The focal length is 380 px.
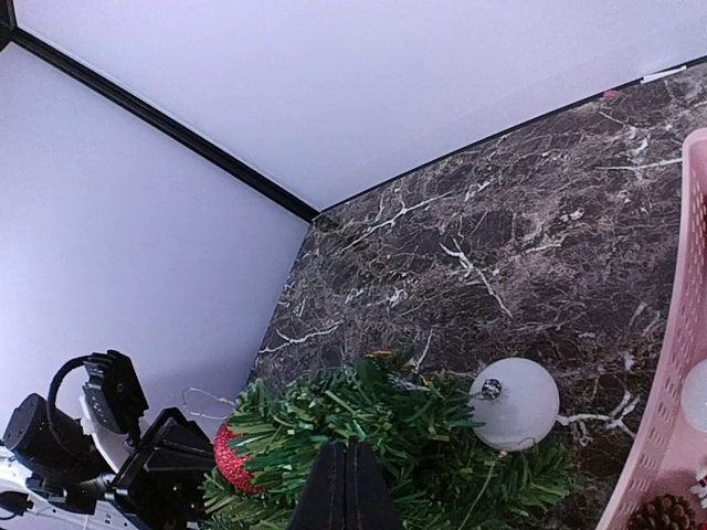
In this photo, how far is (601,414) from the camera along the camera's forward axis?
229 mm

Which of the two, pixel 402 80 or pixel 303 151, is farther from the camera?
pixel 303 151

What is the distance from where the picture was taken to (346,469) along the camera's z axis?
79mm

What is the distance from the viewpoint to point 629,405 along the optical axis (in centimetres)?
21.4

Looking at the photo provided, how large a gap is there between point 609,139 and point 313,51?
42.6 centimetres

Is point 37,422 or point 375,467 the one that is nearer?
point 375,467

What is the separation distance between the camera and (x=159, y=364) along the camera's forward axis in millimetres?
718

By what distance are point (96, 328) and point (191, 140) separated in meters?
0.470

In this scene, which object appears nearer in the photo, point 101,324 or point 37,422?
point 37,422

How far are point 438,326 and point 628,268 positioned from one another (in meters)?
0.222

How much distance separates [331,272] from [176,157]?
46.3 centimetres

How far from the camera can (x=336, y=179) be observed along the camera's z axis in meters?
0.808

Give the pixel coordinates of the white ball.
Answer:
(515, 403)

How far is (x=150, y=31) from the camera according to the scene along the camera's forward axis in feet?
1.771

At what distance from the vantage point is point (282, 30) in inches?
19.21

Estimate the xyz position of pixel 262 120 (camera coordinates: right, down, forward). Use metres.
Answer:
(-0.162, -0.288, 0.704)

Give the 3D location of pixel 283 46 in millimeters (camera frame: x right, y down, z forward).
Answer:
(-94, -340, 517)

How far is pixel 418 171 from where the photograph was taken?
24.81 inches
